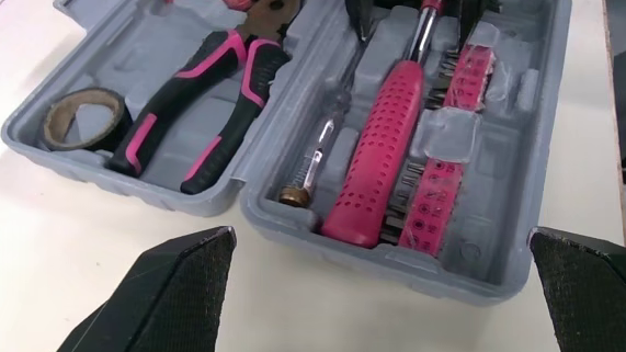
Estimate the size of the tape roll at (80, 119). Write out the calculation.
Actual span ≈ 4.4 cm
Opposite edges: (44, 119), (131, 119)
Span in pixels = 131 − 44 = 87 px
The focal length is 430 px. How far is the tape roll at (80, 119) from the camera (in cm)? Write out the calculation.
Depth = focal length × actual span ÷ span in pixels = 430 × 4.4 ÷ 87 = 21.7 cm
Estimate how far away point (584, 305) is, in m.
0.081
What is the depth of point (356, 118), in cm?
21.8
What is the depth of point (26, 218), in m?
0.205
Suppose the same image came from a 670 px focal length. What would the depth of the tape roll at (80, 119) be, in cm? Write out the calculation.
Depth = focal length × actual span ÷ span in pixels = 670 × 4.4 ÷ 87 = 33.9 cm
